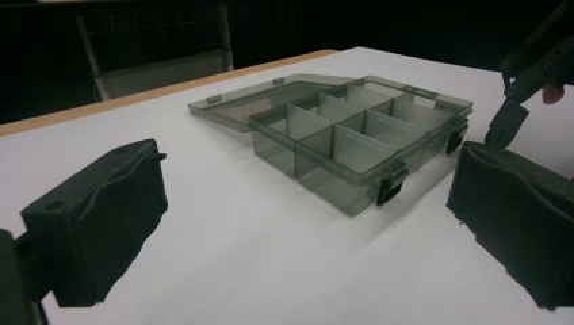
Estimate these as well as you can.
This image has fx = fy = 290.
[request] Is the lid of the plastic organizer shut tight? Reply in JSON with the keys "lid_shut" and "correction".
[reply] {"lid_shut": false, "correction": "The organizer's lid is open and lying back on the table."}
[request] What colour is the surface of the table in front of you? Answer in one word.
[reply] White
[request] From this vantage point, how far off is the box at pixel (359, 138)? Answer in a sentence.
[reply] The camera sees the box at pixel (359, 138) at a depth of 0.244 metres.
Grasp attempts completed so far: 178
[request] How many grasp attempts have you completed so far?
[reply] I have completed 178 grasp attempts so far.
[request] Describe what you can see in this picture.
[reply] A translucent grey plastic organizer with empty compartments sits open on a white tabletop, with dark gripper fingers on both sides of the view.
